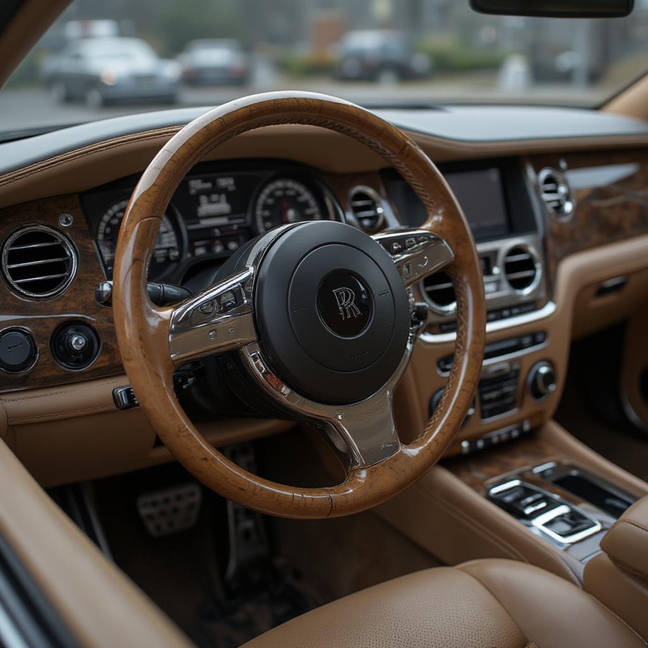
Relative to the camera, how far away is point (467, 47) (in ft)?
70.2

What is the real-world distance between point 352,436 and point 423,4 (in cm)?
2702

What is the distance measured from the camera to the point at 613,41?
52.7ft

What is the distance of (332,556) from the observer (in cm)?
204

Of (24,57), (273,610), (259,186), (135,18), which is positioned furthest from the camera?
(135,18)

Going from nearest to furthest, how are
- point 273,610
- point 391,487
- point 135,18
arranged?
point 391,487
point 273,610
point 135,18

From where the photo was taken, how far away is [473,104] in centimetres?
248

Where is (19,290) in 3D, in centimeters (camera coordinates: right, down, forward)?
(-55, -6, 139)

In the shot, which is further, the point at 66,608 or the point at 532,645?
the point at 532,645

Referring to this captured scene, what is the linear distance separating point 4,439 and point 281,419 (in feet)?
1.72

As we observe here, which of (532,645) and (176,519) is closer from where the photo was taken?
(532,645)

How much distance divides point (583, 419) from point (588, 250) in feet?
2.40

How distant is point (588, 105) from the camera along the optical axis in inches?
105

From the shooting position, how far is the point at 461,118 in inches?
83.0

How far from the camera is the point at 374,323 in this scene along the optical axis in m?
1.20

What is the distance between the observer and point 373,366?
3.92 ft

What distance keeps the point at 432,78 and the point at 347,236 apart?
1919 centimetres

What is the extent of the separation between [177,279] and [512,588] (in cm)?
85

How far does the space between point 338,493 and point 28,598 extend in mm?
538

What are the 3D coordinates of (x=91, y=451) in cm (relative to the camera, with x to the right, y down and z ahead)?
(-47, 26, 155)

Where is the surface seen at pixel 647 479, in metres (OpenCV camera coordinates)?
(0.96, 0.46, 2.28)

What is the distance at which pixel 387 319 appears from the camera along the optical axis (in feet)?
3.98

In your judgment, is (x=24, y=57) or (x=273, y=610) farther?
(x=273, y=610)
